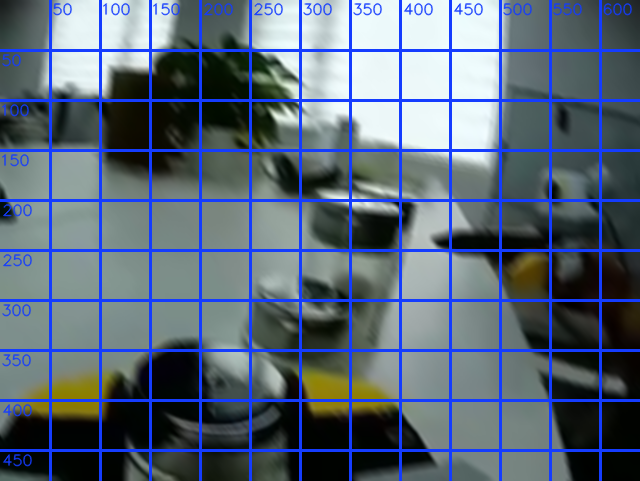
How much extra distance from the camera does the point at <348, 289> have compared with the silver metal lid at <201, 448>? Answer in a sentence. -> The depth offset of the point at <348, 289> relative to the silver metal lid at <201, 448> is 15 centimeters.
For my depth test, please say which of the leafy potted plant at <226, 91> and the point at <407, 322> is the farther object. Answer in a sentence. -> Between the leafy potted plant at <226, 91> and the point at <407, 322>, the object deeper in the scene is the leafy potted plant at <226, 91>.
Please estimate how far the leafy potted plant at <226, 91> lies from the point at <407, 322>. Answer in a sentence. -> The actual distance between the leafy potted plant at <226, 91> and the point at <407, 322> is close to 75 centimeters.
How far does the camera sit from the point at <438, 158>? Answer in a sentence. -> In this image, the depth of the point at <438, 158> is roughly 236 centimeters.
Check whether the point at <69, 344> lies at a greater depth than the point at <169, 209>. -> No.
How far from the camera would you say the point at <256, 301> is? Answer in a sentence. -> In camera coordinates, the point at <256, 301> has a depth of 18 centimeters.
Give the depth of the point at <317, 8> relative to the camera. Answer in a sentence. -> In camera coordinates, the point at <317, 8> has a depth of 247 centimeters.
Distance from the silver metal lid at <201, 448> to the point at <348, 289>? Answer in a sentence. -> The point at <348, 289> and the silver metal lid at <201, 448> are 16 centimeters apart.
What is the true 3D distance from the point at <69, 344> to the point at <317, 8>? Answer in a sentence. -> Measured in 3D, the distance from the point at <69, 344> to the point at <317, 8> is 276 centimeters.
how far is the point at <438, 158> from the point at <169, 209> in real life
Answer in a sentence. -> distance from the point at <169, 209> to the point at <438, 158> is roughly 202 centimeters
